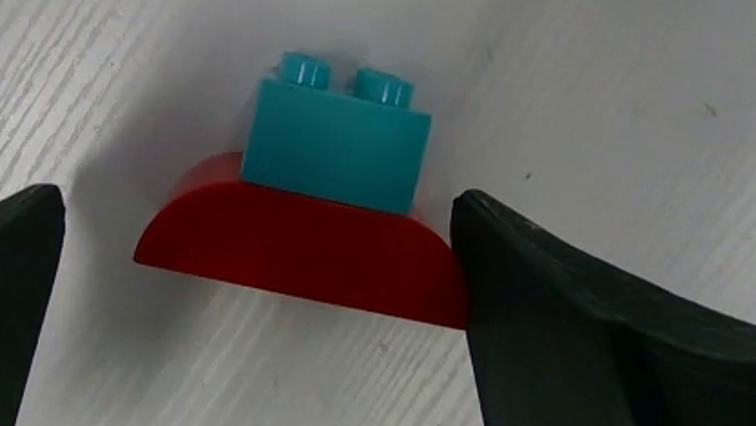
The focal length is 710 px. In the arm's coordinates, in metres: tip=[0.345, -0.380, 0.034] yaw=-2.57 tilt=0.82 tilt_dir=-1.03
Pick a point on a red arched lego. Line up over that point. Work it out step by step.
Red arched lego: pixel (225, 229)
Spot straight below the gripper: (251, 204)
Offset right in the image ~ -0.005 m
Offset up in the image ~ 0.000 m
Image right, in the arm's axes = (cos(yaw), sin(yaw)) = (cos(-2.57), sin(-2.57)) = (-0.841, -0.541)
Image up, in the arm's axes = (-sin(yaw), cos(yaw)) = (0.541, -0.841)
Move = offset right * image right + offset up * image up = -0.005 * (-0.841, -0.541) + 0.000 * (0.541, -0.841) = (0.004, 0.003) m
New position = tip + move = (0.345, -0.380) + (0.004, 0.003) = (0.349, -0.377) m
Length of the move = sqrt(0.004**2 + 0.003**2) = 0.005 m
Lined up before moving (within 0.02 m)? 0.005 < 0.02, so yes
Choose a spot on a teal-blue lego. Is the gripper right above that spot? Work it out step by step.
Teal-blue lego: pixel (347, 147)
Spot straight below the gripper: (251, 204)
Offset right in the image ~ 0.016 m
Offset up in the image ~ 0.014 m
Image right, in the arm's axes = (cos(yaw), sin(yaw)) = (cos(-2.57), sin(-2.57)) = (-0.841, -0.541)
Image up, in the arm's axes = (-sin(yaw), cos(yaw)) = (0.541, -0.841)
Move = offset right * image right + offset up * image up = 0.016 * (-0.841, -0.541) + 0.014 * (0.541, -0.841) = (-0.006, -0.020) m
New position = tip + move = (0.345, -0.380) + (-0.006, -0.020) = (0.339, -0.400) m
Length of the move = sqrt((-0.006)**2 + (-0.020)**2) = 0.021 m
Lined up (within 0.02 m)? 0.021 >= 0.02, so no
